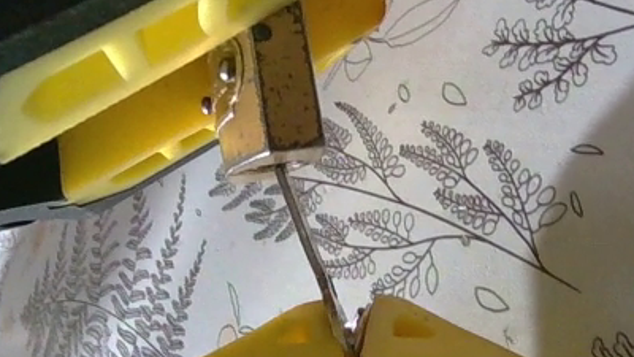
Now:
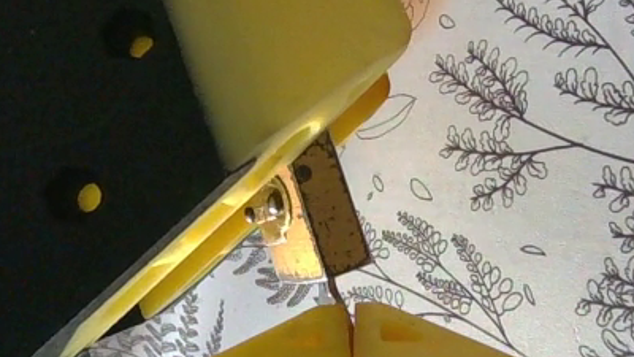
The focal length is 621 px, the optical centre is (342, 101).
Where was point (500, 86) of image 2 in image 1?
out of view
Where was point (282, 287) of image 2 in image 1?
[274, 220]
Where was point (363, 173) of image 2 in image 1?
[388, 84]
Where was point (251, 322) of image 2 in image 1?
[233, 266]
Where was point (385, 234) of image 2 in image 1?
[404, 148]
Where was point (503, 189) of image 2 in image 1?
[556, 82]
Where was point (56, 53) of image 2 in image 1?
moved
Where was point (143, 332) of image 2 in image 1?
[114, 280]
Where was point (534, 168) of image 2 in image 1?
[600, 54]
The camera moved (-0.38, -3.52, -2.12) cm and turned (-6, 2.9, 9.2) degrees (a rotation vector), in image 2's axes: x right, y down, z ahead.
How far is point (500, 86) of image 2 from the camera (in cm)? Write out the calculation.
Same point in image 1: out of view, so can't triangulate
Depth by eye ≈ 12.3 cm
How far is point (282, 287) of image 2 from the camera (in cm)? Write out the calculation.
Same point in image 1: (274, 220)
Lens distortion: small
With the camera's turn undone = (274, 220) rotated by (6, -2.9, -9.2) degrees = (258, 166)
Shift in y = 166 − 287 = -121 px
Pixels from centre = 166 − 101 = 65 px
Depth = (focal length × move down − pixels from centre × move ahead) ÷ shift = (621 × (-3.52) − 65 × (-2.12)) ÷ (-121) = (-2185.92 − (-137.8)) ÷ (-121) = -2048.12 ÷ (-121) = 16.9 cm
